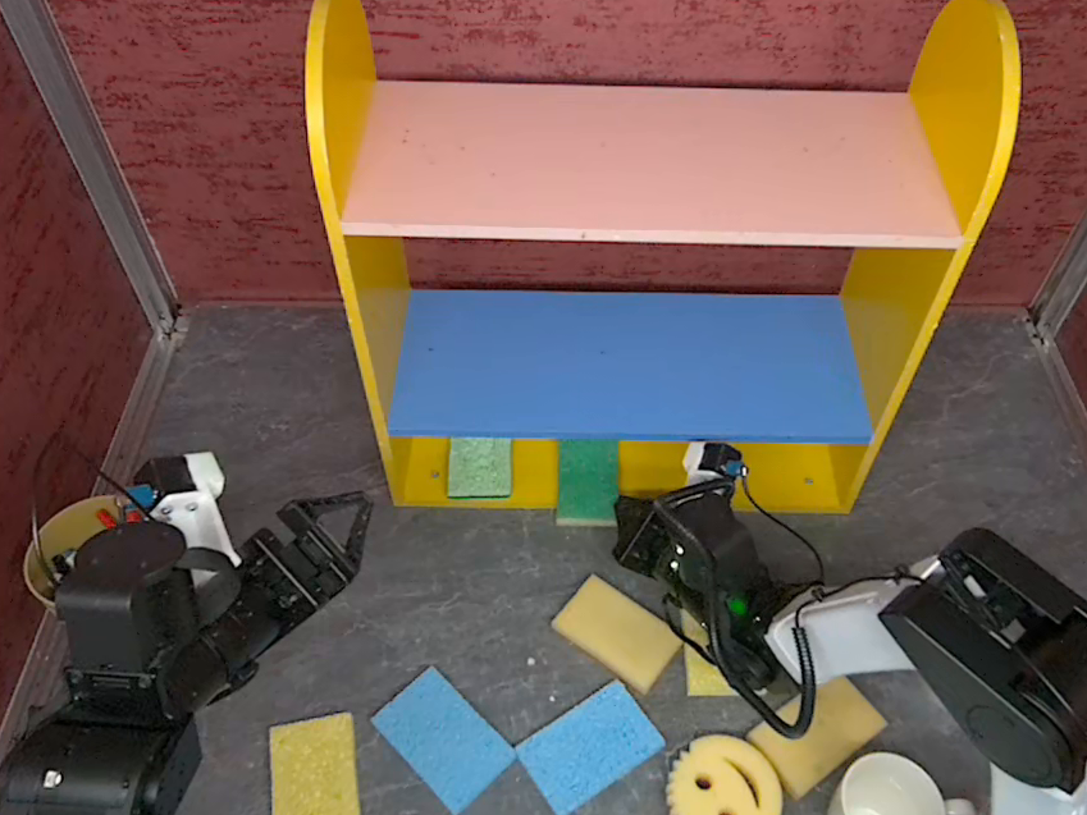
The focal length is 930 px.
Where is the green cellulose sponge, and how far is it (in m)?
(478, 466), 1.039 m
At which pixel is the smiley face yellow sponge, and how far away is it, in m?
(725, 791), 0.817 m
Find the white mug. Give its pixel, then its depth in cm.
(887, 813), 82.8 cm
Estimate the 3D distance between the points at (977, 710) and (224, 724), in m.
0.67
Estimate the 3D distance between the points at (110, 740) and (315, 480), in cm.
60.0
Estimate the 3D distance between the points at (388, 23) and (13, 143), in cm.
40.5
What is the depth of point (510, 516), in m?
1.03
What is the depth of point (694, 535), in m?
0.73
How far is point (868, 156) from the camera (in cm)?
79.3
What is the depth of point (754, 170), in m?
0.78
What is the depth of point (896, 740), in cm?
87.9
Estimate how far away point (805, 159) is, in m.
0.79
